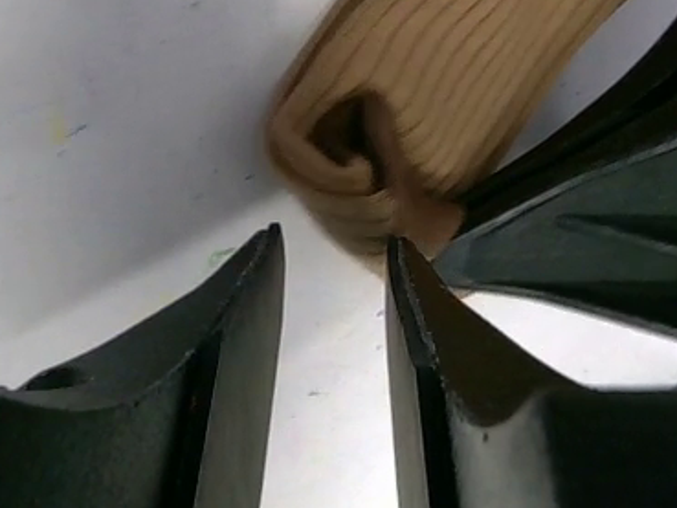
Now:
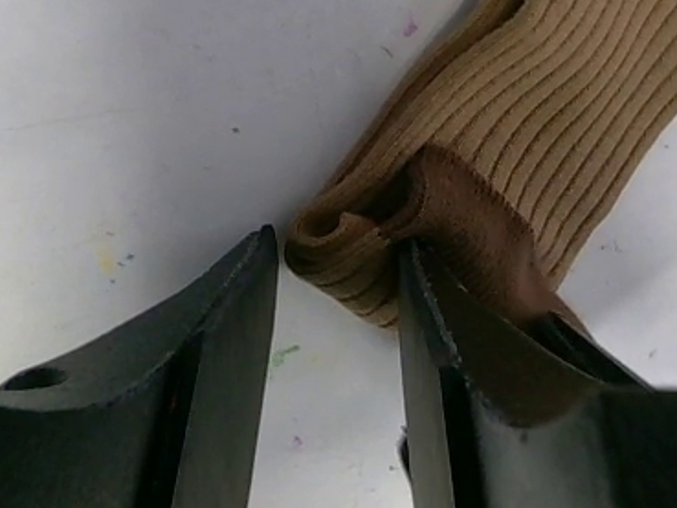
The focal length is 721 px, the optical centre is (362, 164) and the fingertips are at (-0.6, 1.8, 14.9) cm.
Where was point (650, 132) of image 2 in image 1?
[548, 75]
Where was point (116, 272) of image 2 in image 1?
[67, 143]
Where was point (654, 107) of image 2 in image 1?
[554, 49]
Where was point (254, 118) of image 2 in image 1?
out of view
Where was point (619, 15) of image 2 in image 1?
out of view
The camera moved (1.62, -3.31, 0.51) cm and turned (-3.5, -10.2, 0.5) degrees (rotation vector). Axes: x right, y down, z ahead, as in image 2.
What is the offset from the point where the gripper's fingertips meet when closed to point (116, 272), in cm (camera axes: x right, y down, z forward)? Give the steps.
In image 1: (67, 143)
Lens distortion: small
Corrected for the turn = (67, 143) rotated by (3.5, 10.2, -0.5) degrees = (207, 103)
Disparity in y = 103 - 272 = -169 px
Pixels from centre = 103 - 164 = -61 px
Depth = (focal length · move down - pixels from centre · move ahead) / disparity = (721 · (-3.31) - (-61) · 0.51) / (-169) = (-2386.51 - (-31.11)) / (-169) = -2355.4 / (-169) = 13.9 cm
Right of the camera = (x - centre x) · depth / focal length = (116 - 362) · 13.9 / 721 = -4.7 cm
Down from the camera = (y - centre y) · depth / focal length = (272 - 164) · 13.9 / 721 = 2.1 cm
From the fingertips = (right, down, depth) - fingertips = (-4.7, 2.1, 13.9) - (-0.6, 1.8, 14.9) = (-4.1, 0.3, -1.0) cm
Is that point where the fingertips would close? maybe
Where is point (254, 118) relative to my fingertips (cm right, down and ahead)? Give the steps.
In image 1: out of view, so can't triangulate
Depth ≈ 13.8 cm
Right of the camera = (x - centre x) · depth / focal length = (254 - 362) · 13.8 / 721 = -2.1 cm
Down from the camera = (y - centre y) · depth / focal length = (118 - 164) · 13.8 / 721 = -0.9 cm
From the fingertips = (right, down, depth) - fingertips = (-2.1, -0.9, 13.8) - (-0.6, 1.8, 14.9) = (-1.5, -2.7, -1.1) cm
Is that point where the fingertips would close? no
